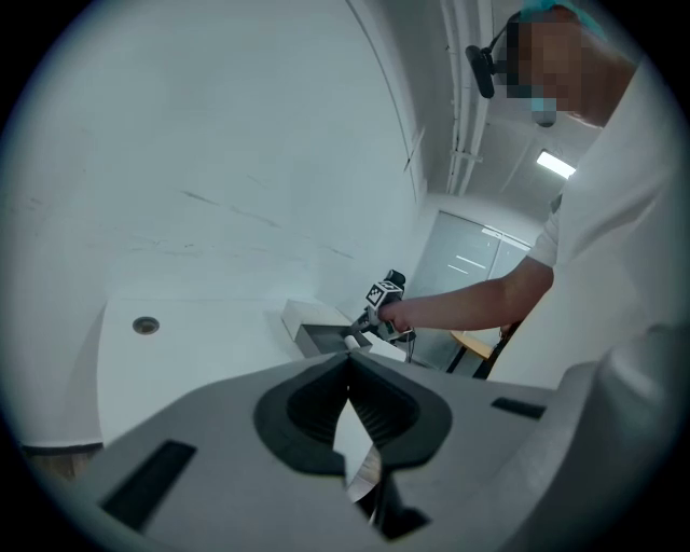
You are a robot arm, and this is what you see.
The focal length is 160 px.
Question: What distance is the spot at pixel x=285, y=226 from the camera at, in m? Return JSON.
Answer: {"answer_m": 0.587}

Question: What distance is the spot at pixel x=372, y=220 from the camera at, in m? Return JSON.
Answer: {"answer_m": 1.186}

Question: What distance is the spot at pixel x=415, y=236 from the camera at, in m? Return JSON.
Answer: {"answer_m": 2.508}

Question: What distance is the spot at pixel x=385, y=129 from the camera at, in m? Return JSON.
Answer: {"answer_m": 0.837}

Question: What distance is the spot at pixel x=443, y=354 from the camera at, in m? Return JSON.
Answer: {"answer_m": 2.219}

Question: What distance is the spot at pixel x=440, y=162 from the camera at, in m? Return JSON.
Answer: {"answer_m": 2.143}

